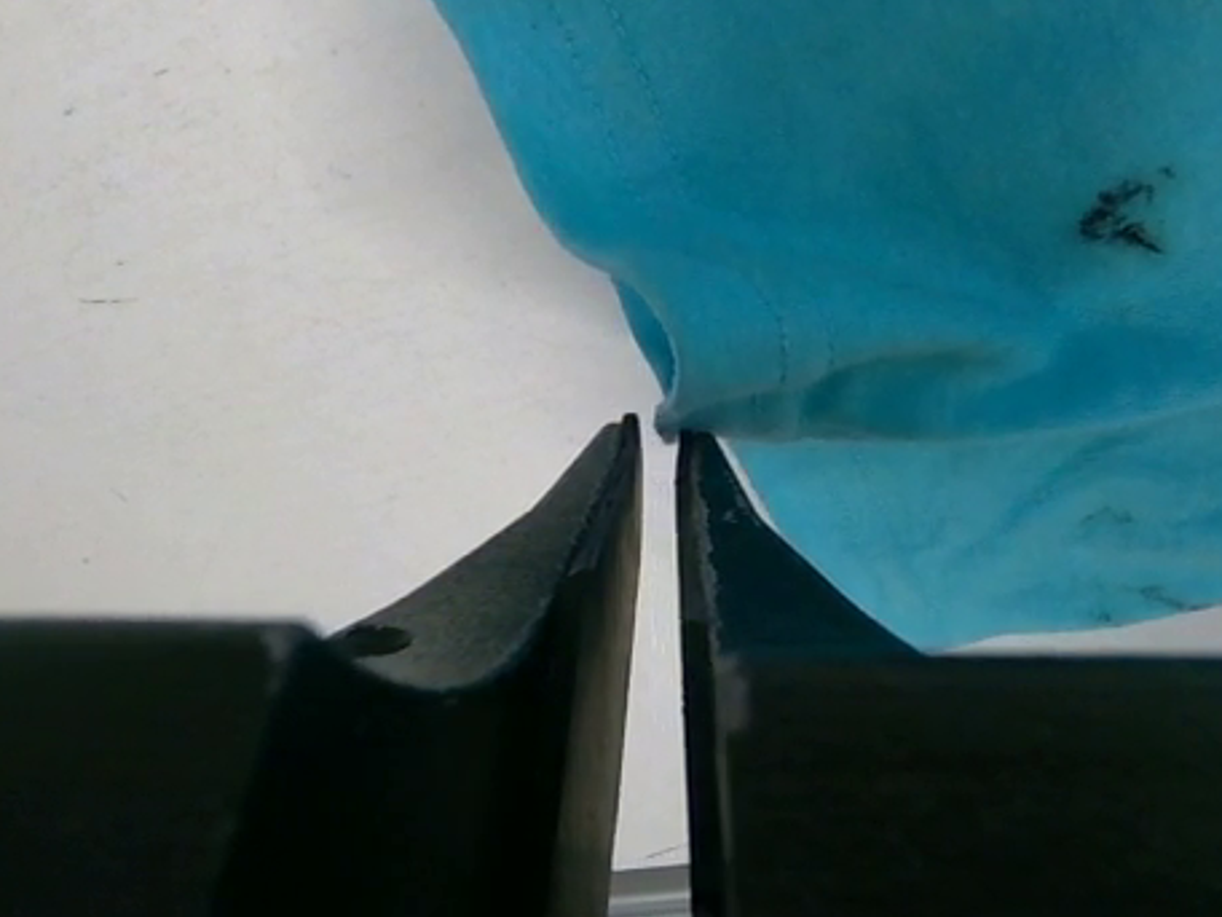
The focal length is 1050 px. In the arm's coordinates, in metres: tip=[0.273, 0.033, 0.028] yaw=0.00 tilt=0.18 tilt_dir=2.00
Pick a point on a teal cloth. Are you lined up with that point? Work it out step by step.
Teal cloth: pixel (1030, 76)
Spot straight below the gripper: (663, 420)
Gap right in the picture: about 0.044 m
Gap up in the picture: about 0.051 m
Picture right, in the arm's axes = (cos(yaw), sin(yaw)) = (cos(0.00), sin(0.00)) = (1.000, 0.000)
Picture up, in the arm's axes = (-sin(yaw), cos(yaw)) = (0.000, 1.000)
Move = gap right * picture right + gap up * picture up = 0.044 * (1.000, 0.000) + 0.051 * (0.000, 1.000) = (0.044, 0.051) m
Target = tip + move = (0.273, 0.033) + (0.044, 0.051) = (0.317, 0.084) m
Distance to move = sqrt(0.044^2 + 0.051^2) = 0.067 m
Lined up (within 0.02 m)? 0.067 >= 0.02, so no
